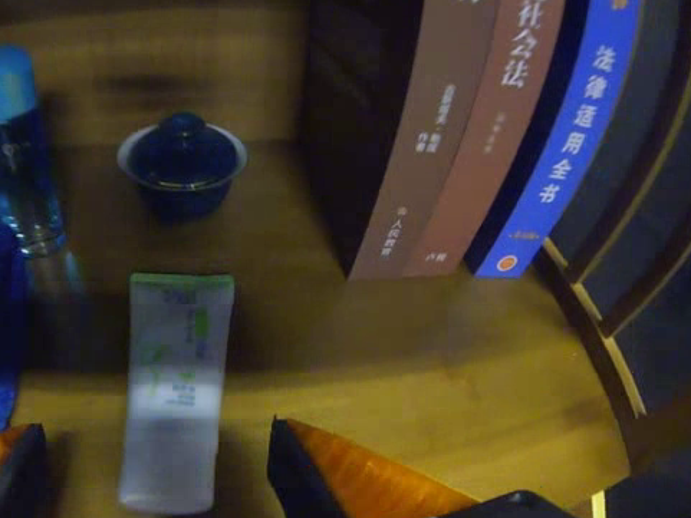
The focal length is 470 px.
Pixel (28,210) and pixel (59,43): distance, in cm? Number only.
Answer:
15.3
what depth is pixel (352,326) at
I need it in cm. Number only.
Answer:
24.9
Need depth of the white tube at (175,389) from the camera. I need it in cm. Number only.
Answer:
19.4
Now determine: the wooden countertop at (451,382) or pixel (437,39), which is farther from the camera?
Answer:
wooden countertop at (451,382)
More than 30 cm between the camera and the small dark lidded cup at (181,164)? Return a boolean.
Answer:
false
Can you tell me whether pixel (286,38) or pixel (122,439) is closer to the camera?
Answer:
pixel (122,439)
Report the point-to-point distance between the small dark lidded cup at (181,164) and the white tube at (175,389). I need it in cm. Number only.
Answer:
13.8
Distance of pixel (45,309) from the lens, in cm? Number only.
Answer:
20.6
